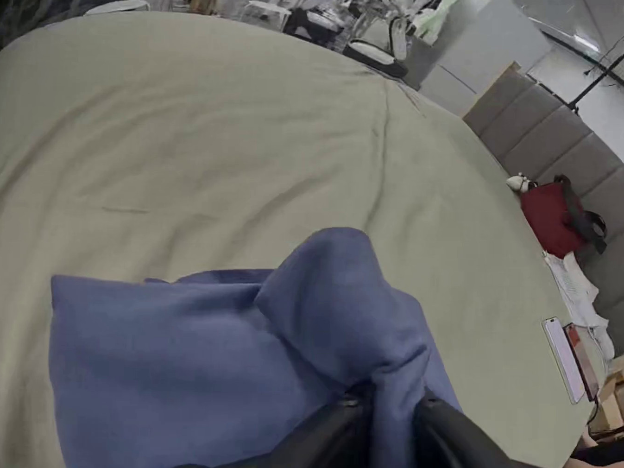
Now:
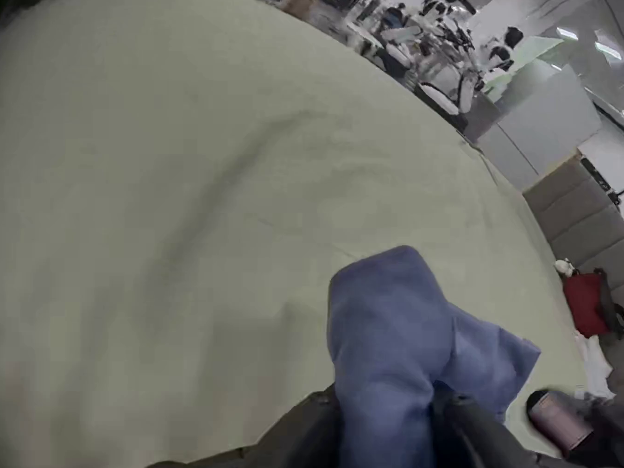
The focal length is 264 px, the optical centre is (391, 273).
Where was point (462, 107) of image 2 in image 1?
[397, 55]
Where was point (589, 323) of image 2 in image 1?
[559, 240]
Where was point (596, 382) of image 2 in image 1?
[581, 310]
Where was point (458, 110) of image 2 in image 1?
[393, 59]
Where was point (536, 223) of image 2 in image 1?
[479, 143]
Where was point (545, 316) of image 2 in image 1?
[480, 233]
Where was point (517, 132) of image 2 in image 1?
[457, 65]
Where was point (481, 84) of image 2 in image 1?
[412, 28]
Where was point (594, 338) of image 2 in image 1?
[569, 256]
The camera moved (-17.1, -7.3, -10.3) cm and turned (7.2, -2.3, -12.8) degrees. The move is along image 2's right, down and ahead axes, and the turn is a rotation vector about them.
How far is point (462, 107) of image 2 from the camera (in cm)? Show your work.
Match in image 1: (397, 55)
Lens distortion: too large to triangulate
Depth by eye ≈ 254.9 cm
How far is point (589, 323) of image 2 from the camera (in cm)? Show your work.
Match in image 1: (559, 240)
Lens distortion: too large to triangulate
Depth by eye ≈ 69.9 cm
